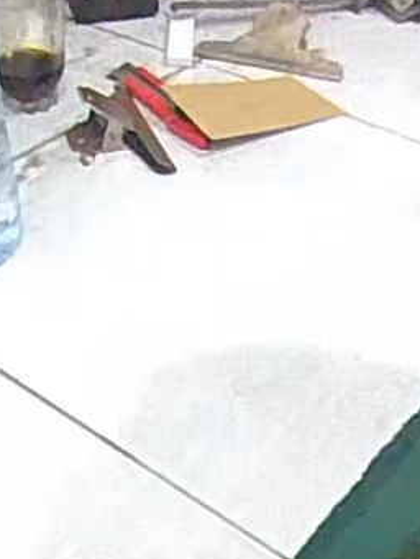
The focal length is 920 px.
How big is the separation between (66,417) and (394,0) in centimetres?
61.9

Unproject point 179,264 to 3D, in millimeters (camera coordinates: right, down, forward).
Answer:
(-21, -10, 647)

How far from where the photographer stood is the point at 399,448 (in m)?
0.495

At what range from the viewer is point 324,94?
0.808 meters

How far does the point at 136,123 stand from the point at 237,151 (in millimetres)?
81

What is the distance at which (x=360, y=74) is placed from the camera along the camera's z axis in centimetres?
83.3

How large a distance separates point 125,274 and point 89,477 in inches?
7.40

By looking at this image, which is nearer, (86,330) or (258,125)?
(86,330)

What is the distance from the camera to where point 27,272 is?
618 millimetres

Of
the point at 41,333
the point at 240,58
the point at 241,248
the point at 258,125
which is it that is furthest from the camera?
the point at 240,58

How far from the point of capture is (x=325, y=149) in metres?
0.741

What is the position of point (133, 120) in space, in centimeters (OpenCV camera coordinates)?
(-6.0, -12.5, 72.8)

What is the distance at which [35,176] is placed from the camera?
0.691m

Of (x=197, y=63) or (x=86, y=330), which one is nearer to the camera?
(x=86, y=330)

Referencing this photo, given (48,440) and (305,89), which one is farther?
(305,89)

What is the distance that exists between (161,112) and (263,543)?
0.406 m

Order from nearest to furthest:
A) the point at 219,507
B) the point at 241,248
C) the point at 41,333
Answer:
the point at 219,507
the point at 41,333
the point at 241,248

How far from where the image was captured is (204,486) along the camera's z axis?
47.8 centimetres

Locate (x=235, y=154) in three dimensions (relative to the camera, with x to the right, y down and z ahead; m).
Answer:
(0.020, -0.098, 0.728)

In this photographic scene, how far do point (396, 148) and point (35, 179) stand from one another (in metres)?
0.291

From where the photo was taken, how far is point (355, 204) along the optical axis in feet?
2.264

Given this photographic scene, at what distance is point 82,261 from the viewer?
2.079ft

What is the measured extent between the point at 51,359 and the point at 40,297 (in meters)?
0.059
